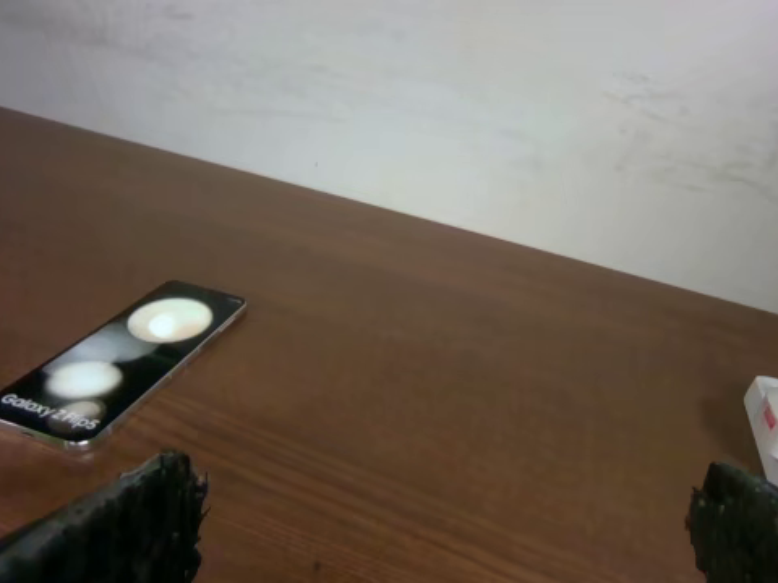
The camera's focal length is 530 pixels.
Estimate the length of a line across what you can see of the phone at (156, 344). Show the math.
True span ≈ 16.6 cm
Edge pixels: (24, 433), (231, 295)
Span in the image = √((231 - 24)² + (433 - 295)²) = 249 px
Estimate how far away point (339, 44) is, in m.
0.581
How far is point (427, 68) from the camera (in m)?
0.568
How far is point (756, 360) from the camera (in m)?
0.483
